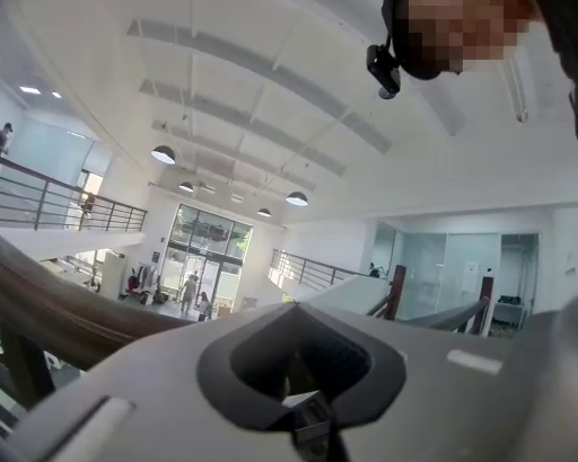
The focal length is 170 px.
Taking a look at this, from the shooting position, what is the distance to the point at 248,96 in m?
2.170

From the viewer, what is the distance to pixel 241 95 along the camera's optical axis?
2.167 meters

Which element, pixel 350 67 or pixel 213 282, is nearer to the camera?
pixel 350 67

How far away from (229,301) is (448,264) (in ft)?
20.523

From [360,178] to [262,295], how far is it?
189.55 inches

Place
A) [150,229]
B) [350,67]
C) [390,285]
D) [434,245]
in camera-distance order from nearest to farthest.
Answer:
[350,67] → [390,285] → [434,245] → [150,229]

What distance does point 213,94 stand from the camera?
2187mm

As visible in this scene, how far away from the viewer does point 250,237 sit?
5637 millimetres

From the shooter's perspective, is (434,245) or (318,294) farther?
(434,245)

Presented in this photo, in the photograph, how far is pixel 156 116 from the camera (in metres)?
2.689

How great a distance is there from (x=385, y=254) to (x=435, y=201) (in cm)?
205.3

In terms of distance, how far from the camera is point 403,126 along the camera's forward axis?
1929 millimetres

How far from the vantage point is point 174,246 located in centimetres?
491.4

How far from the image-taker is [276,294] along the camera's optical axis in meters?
5.139

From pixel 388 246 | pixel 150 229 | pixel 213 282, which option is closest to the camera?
pixel 388 246

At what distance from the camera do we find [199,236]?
5.206m

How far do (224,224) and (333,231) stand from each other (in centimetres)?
364.3

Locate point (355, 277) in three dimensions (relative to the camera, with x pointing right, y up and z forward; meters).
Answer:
(0.715, -0.518, 1.759)

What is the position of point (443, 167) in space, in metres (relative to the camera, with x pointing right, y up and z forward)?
(1.954, 0.795, 1.618)

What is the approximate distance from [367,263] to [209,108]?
12.755ft

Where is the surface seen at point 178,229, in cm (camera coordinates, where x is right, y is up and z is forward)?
(-348.2, 2.7, 492.4)

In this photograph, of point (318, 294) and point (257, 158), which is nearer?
point (318, 294)

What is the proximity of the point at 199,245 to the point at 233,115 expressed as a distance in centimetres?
410.8
